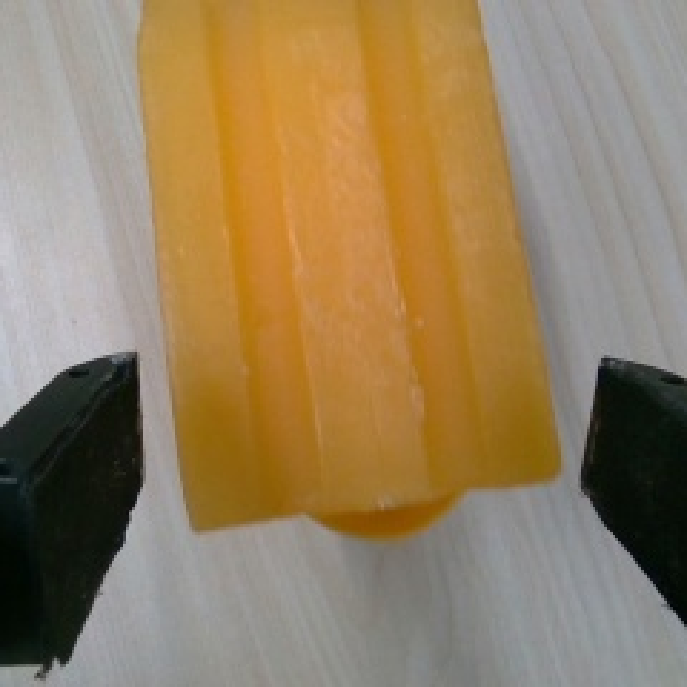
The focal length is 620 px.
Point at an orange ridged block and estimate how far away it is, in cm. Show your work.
Position in the image: (359, 376)
Edge pixels: (162, 279), (518, 242)
Size in the image = √((518 − 162)² + (279 − 242)²) = 358 px
Physical size ≈ 6.8 cm
Distance from the camera = focal length × physical size ÷ size in the image = 620 × 6.8 ÷ 358 = 11.8 cm
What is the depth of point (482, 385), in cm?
11.6
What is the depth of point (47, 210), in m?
0.208
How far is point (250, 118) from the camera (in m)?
0.121
